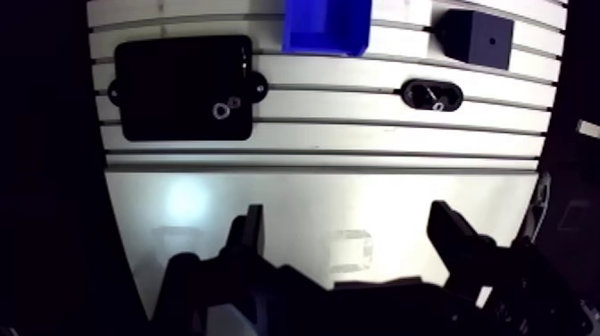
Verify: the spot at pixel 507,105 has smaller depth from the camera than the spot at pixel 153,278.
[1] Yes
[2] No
1
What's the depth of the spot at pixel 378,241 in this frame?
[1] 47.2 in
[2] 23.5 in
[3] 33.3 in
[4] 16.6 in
2
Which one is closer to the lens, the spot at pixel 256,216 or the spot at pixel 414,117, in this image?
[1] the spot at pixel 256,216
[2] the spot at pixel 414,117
1
